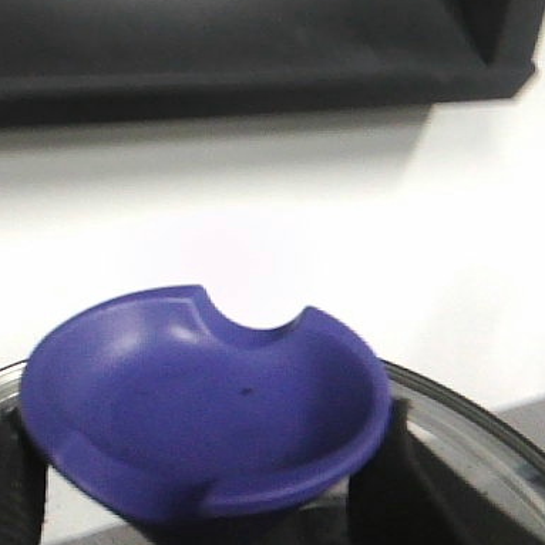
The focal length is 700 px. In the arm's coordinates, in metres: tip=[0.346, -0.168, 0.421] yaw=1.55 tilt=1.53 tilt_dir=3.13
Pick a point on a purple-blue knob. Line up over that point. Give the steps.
Purple-blue knob: at (207, 421)
Spot straight below the gripper: (201, 457)
Error right in the picture ≈ 0.000 m
Error up in the picture ≈ 0.003 m
Picture right, in the arm's axes = (cos(yaw), sin(yaw)) = (cos(1.55), sin(1.55)) = (0.021, 1.000)
Picture up, in the arm's axes = (-sin(yaw), cos(yaw)) = (-1.000, 0.021)
Move = error right * picture right + error up * picture up = 0.000 * (0.021, 1.000) + 0.003 * (-1.000, 0.021) = (-0.003, 0.000) m
Goal = tip + move = (0.346, -0.168) + (-0.003, 0.000) = (0.343, -0.168) m
Length of the move = sqrt((-0.003)^2 + 0.000^2) = 0.003 m
Lined up before the move (within 0.02 m)? 0.003 < 0.02, so yes
